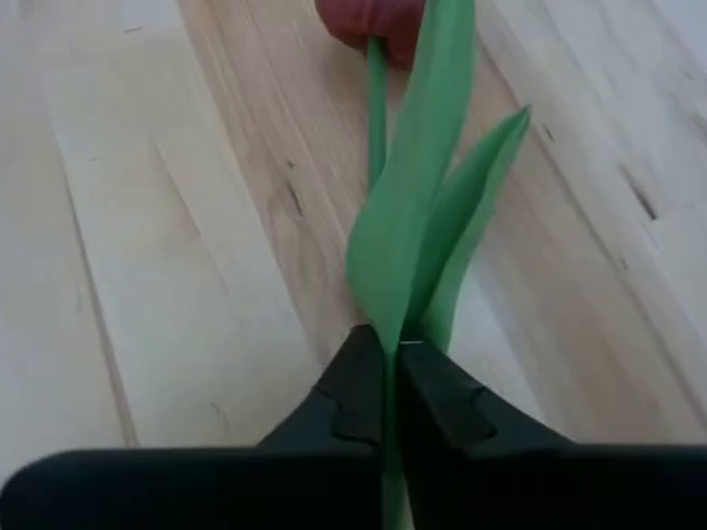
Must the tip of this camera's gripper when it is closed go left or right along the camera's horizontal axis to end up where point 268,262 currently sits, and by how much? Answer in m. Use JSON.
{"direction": "left", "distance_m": 0.027}

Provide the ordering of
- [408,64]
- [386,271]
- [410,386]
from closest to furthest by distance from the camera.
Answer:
[410,386] < [386,271] < [408,64]

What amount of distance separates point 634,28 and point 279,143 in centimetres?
10.2

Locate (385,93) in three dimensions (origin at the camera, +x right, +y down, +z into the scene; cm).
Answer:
(0.8, -4.5, 12.4)

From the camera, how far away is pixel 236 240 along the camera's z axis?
0.370 ft

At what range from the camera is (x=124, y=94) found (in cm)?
12.3

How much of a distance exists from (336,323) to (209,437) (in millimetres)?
37

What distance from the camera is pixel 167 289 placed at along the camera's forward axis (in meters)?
0.109

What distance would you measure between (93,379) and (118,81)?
77mm

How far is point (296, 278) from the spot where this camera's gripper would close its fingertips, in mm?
26

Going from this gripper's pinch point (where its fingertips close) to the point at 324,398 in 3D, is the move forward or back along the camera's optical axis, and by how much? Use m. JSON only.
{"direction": "back", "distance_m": 0.040}

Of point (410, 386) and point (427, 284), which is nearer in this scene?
point (410, 386)

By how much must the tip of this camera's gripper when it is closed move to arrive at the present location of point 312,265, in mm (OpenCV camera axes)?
(-17, -19, 2)

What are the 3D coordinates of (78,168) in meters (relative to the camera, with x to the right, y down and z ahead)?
(-0.069, -0.024, 0.117)

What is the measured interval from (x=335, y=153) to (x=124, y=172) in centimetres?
5.3

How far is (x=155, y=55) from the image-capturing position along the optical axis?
12.7cm

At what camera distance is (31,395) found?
0.334 ft

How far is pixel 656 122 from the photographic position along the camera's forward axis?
12.4 centimetres

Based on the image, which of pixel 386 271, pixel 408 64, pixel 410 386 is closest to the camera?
pixel 410 386

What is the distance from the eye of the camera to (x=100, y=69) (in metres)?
0.125

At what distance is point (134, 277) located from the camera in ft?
0.360

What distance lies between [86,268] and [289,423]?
7.6cm

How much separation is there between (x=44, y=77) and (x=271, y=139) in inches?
2.56

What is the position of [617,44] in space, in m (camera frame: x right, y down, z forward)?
(0.072, -0.060, 0.130)

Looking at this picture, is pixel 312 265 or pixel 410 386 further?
pixel 312 265

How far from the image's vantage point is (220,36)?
12.9 cm

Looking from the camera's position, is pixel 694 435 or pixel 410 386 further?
pixel 694 435
